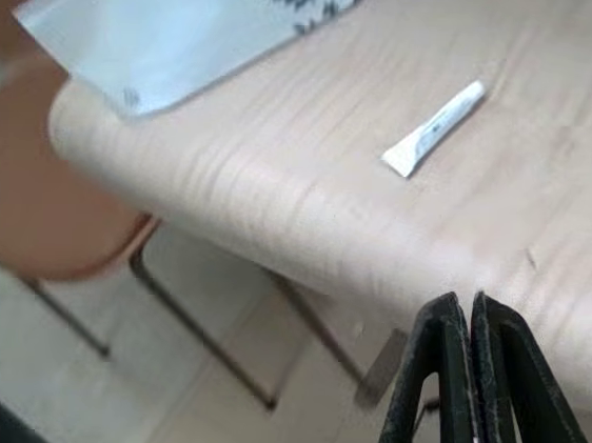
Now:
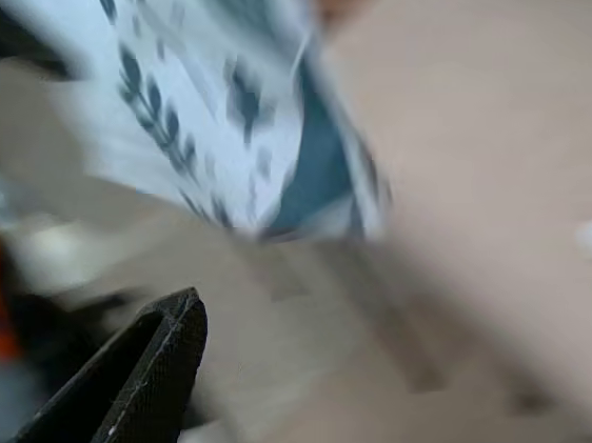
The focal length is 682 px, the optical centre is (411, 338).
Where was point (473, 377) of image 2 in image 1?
[311, 383]
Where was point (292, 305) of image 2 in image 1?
[108, 364]
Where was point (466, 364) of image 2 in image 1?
[301, 373]
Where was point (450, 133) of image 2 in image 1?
[238, 106]
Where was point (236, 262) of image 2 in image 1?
[34, 336]
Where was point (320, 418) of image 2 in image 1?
out of view
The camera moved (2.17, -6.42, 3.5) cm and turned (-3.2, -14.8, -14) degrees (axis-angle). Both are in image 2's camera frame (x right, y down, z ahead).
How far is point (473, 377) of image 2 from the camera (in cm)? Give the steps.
Match in image 1: (311, 383)
Lens distortion: small
Without the rotation = (311, 383) rotated by (3.2, 14.8, 14) degrees = (483, 341)
Disparity in y = 341 - 377 = -36 px
Pixels from centre = 341 - 338 = 3 px
Depth = (focal length * move down - pixels from centre * move ahead) / disparity = (682 * (-6.42) - 3 * 3.5) / (-36) = (-4378.44 - 10.5) / (-36) = -4388.94 / (-36) = 121.9 cm
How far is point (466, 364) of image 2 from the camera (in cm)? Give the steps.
Match in image 1: (301, 373)
Lens distortion: small
Without the rotation = (301, 373) rotated by (3.2, 14.8, 14) degrees = (476, 329)
Disparity in y = 329 - 364 = -35 px
Pixels from centre = 329 - 338 = -9 px
Depth = (focal length * move down - pixels from centre * move ahead) / disparity = (682 * (-6.42) - (-9) * 3.5) / (-35) = (-4378.44 - (-31.5)) / (-35) = -4346.94 / (-35) = 124.2 cm
